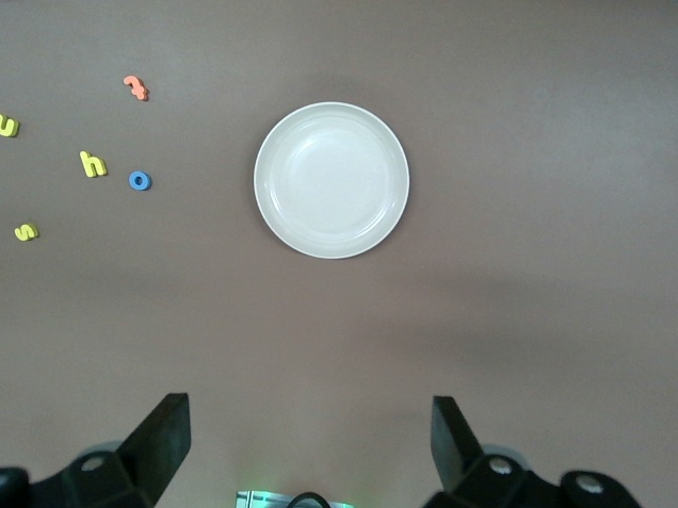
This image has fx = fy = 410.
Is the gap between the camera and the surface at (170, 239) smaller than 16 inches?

no

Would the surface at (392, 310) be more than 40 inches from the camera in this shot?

no

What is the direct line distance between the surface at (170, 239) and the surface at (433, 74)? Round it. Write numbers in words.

sixteen inches

